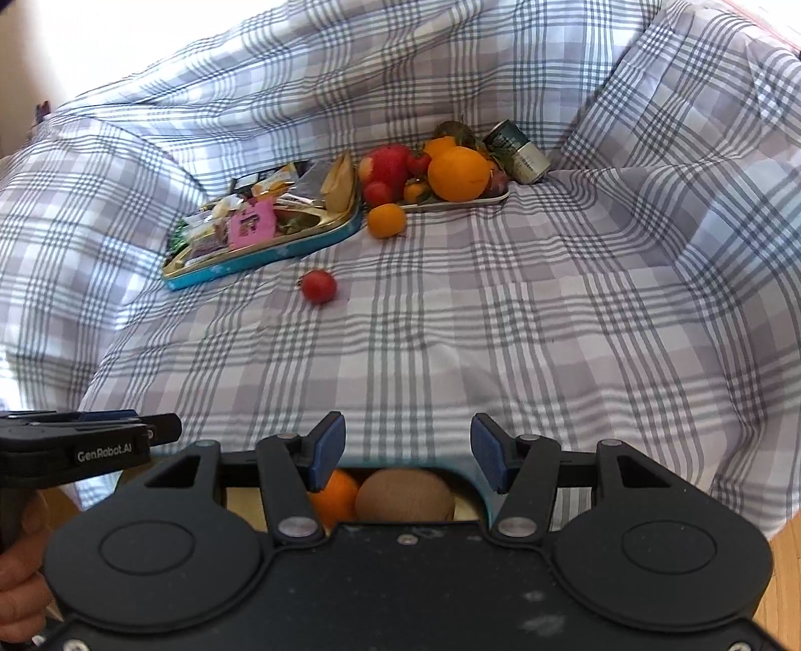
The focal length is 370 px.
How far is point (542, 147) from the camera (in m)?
0.476
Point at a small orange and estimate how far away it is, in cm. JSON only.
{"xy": [387, 221], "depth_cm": 40.6}
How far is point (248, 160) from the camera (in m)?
0.546
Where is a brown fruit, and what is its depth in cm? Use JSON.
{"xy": [406, 496], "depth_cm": 19.6}
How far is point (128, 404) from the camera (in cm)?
31.6
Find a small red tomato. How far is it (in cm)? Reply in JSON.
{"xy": [319, 285], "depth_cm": 35.0}
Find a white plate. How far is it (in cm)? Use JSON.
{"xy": [465, 202], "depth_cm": 42.7}
